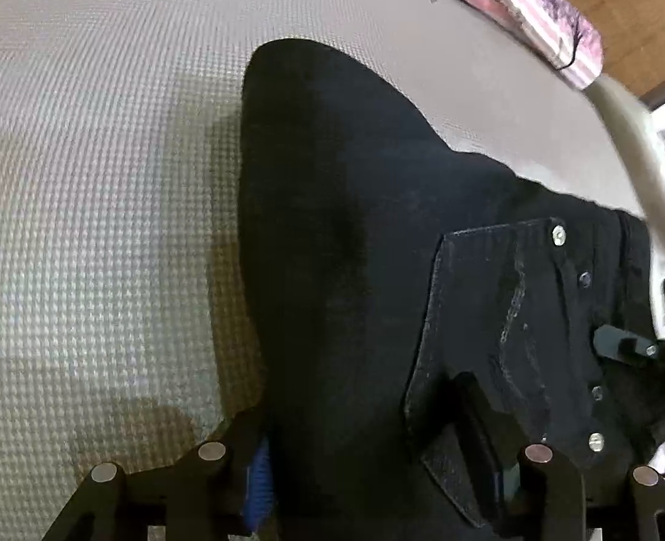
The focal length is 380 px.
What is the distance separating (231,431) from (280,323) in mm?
31

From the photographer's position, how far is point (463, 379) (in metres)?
0.100

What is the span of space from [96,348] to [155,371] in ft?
0.062

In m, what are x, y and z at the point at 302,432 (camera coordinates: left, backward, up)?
(0.008, -0.087, -0.040)

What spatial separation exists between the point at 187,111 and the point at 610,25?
2.530 ft

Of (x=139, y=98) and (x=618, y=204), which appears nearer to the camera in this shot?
(x=139, y=98)

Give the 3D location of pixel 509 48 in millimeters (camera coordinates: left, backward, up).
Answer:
(-203, -363, 271)

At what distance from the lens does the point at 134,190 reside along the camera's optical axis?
111mm

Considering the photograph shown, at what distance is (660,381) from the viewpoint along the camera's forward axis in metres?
0.159

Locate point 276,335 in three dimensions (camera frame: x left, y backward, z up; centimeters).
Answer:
(1.5, -9.8, -1.7)

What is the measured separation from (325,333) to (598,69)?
63.1 centimetres

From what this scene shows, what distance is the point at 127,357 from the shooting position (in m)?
0.093

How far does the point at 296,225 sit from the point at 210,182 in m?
0.043

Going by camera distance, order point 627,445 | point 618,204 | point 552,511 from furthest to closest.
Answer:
point 618,204 > point 627,445 > point 552,511

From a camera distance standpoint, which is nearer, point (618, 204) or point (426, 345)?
point (426, 345)

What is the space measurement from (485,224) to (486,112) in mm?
177

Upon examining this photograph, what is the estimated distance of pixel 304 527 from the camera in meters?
0.083

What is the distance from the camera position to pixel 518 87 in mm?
321

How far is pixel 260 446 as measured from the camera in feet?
0.265

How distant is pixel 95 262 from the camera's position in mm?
97

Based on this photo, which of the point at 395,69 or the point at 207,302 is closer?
the point at 207,302

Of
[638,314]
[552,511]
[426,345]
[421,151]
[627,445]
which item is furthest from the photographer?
[638,314]

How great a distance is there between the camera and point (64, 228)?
95 mm
